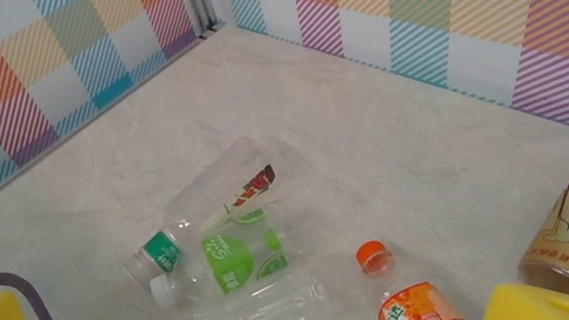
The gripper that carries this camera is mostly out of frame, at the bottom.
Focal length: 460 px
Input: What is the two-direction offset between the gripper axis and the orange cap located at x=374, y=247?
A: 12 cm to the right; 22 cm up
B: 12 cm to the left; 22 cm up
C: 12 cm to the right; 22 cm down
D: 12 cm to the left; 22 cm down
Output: C
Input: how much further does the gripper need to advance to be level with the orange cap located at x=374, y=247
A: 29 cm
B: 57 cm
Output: A
